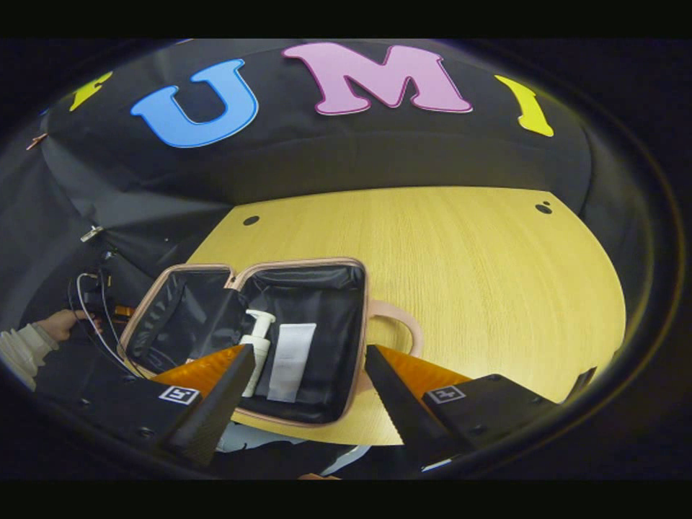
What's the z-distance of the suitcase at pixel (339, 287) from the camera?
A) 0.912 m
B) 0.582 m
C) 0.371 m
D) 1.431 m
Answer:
C)
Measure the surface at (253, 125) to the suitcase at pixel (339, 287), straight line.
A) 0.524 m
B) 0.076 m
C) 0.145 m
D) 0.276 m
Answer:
A)
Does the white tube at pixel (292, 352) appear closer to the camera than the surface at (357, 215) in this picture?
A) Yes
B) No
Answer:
A)
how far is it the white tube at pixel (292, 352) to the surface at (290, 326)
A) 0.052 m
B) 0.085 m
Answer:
A)
